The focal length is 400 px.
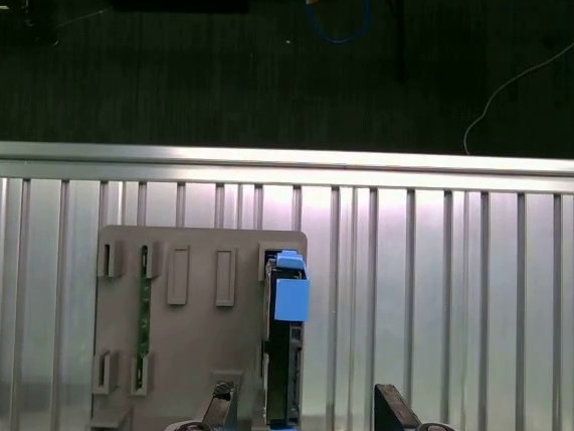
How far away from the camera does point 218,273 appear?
1.270 ft

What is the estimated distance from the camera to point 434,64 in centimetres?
127.5

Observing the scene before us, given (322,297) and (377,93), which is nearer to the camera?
(322,297)

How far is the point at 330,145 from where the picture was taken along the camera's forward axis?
1.238 metres

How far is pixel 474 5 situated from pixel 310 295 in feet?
4.289

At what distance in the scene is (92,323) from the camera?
0.393m

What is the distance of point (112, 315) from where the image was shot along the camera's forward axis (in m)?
0.389

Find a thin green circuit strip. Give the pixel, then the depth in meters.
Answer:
(144, 302), 0.374 meters

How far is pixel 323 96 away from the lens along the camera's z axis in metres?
1.245

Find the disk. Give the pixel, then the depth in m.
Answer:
(283, 354), 0.250 m

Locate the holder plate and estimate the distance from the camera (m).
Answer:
(191,333), 0.390 m

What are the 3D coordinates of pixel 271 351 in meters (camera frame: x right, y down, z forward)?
(-0.010, 0.086, 0.250)

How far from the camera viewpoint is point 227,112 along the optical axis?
122.5 centimetres

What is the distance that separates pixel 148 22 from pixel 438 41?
91.3 cm

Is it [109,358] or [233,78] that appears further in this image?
[233,78]

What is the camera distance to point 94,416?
36.1 cm

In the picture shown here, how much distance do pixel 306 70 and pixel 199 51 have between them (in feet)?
1.094

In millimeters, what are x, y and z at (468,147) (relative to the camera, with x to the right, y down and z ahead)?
(575, -214, 1265)

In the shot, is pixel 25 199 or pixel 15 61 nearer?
pixel 25 199

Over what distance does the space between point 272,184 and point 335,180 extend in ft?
0.212
